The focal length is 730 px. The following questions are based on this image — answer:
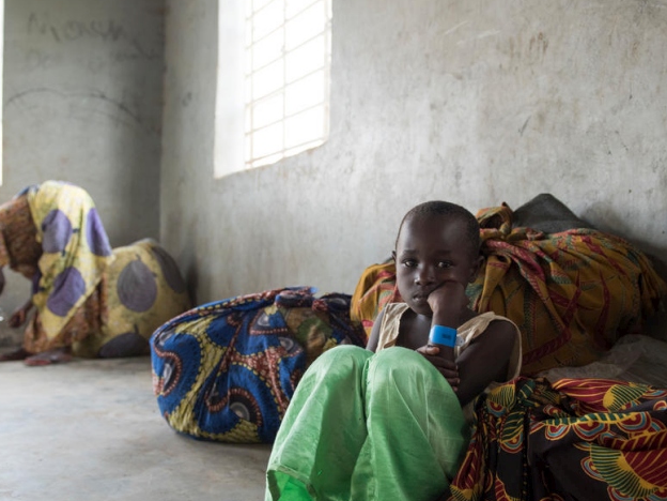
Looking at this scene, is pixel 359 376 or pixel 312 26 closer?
pixel 359 376

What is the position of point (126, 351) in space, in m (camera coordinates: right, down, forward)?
(-1.38, 0.67, 4.87)

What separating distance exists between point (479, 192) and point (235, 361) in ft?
3.71

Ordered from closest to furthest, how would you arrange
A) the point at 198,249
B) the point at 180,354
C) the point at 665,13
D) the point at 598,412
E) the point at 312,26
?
the point at 598,412 → the point at 665,13 → the point at 180,354 → the point at 312,26 → the point at 198,249

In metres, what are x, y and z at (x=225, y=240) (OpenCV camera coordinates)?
(-0.75, -0.07, 5.11)

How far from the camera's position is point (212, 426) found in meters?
2.63

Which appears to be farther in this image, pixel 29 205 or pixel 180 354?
pixel 29 205

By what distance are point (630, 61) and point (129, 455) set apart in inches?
79.9

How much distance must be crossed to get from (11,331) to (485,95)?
4280mm

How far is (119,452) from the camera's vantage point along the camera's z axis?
2462 mm

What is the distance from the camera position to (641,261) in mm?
2117

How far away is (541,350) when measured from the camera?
204 cm

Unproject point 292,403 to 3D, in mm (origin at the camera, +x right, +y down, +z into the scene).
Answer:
(-94, 347, 1652)

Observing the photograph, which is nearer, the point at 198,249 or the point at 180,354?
the point at 180,354

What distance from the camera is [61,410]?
10.4 feet

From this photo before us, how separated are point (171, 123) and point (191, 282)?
1.36 meters

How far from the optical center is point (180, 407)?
269cm

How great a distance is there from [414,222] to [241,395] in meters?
1.16

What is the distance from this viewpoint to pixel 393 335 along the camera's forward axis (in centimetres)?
188

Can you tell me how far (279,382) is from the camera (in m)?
2.58

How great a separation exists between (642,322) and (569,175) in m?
0.56

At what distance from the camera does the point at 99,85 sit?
6000mm

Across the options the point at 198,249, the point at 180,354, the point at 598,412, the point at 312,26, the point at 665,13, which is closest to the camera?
the point at 598,412
